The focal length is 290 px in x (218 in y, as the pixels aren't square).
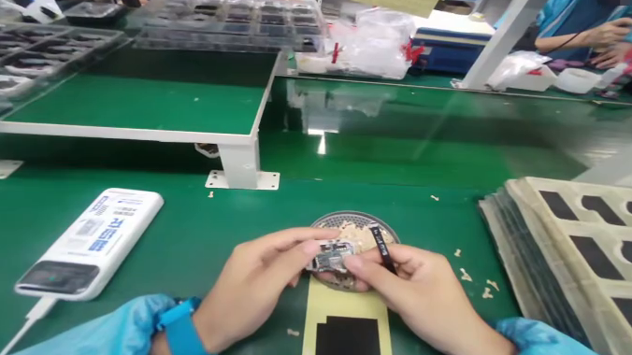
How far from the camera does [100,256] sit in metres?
0.322

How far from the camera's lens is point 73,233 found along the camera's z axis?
0.336m

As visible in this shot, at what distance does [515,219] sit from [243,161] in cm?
34.0

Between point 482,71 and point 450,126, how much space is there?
206 millimetres

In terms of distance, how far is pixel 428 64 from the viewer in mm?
715

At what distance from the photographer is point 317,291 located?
0.340 meters

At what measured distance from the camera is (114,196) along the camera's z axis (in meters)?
0.369

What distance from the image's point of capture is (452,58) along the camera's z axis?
73.0cm

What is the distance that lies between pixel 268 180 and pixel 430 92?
0.596 meters

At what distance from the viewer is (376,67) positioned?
67.3 cm

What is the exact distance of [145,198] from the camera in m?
0.368

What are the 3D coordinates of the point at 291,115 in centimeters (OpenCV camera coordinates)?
(-7.1, -23.4, 80.7)

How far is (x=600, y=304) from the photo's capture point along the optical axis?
0.257m

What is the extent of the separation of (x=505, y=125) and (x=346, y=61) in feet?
1.444

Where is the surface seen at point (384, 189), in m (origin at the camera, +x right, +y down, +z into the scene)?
(0.108, 0.022, 0.460)

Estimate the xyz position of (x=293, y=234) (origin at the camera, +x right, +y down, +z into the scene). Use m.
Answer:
(-0.021, 0.069, 0.286)
